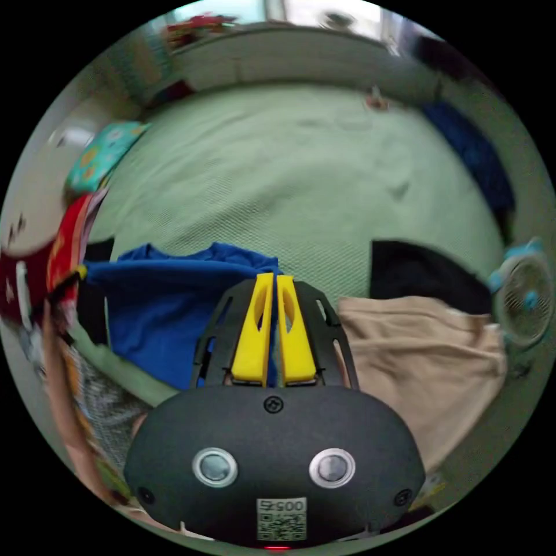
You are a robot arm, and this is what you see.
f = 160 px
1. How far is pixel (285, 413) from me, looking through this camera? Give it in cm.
Pixel (285, 413) is at a depth of 4.2 cm.
